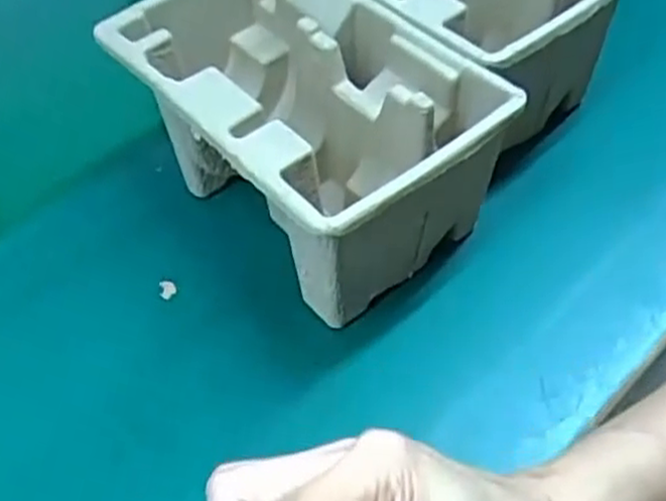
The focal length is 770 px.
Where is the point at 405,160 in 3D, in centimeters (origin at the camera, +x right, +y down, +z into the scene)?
(4.2, -5.2, 44.4)

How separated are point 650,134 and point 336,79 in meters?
0.25

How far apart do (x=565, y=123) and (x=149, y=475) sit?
0.36 m

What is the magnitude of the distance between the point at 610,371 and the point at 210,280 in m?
0.23

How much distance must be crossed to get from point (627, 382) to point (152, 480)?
0.841 ft

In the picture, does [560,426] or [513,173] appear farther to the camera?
[513,173]

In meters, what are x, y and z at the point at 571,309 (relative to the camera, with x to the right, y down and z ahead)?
(0.140, 0.035, 0.454)

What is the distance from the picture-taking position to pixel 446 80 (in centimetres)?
42.7

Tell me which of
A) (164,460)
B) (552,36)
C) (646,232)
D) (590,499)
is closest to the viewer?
(590,499)

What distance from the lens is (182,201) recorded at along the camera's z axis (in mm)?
511

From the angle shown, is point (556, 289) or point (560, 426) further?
point (556, 289)

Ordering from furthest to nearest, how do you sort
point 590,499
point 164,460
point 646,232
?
point 646,232 → point 164,460 → point 590,499

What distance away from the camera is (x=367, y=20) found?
45.9cm

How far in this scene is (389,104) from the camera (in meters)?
0.42

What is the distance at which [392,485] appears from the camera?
239mm

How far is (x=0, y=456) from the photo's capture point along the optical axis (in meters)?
0.41

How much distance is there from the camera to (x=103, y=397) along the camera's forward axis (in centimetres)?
43.1

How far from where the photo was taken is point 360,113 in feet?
1.48

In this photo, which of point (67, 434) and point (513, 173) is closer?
point (67, 434)

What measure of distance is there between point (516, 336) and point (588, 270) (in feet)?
0.24

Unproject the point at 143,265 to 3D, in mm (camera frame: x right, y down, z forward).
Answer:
(-121, 10, 485)

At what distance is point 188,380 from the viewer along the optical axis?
0.43 metres

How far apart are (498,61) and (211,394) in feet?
0.79
